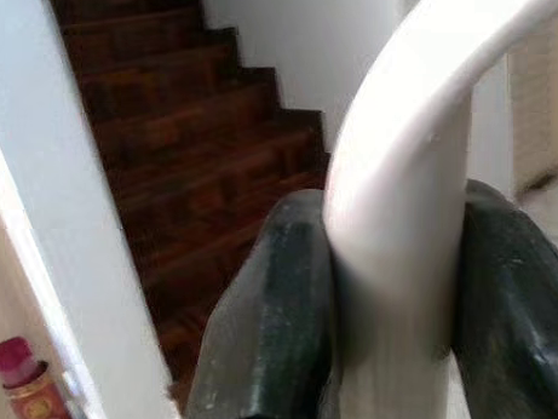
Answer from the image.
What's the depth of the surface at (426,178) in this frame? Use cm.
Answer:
6.2 centimeters from the camera.
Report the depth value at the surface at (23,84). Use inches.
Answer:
Around 33.2 inches.
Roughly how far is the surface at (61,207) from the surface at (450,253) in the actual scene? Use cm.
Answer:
Straight line: 92.4 centimeters.
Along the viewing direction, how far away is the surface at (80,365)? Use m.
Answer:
0.995 meters, roughly.
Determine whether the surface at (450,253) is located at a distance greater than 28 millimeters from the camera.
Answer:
yes
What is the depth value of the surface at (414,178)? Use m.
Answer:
It's about 0.062 meters away.
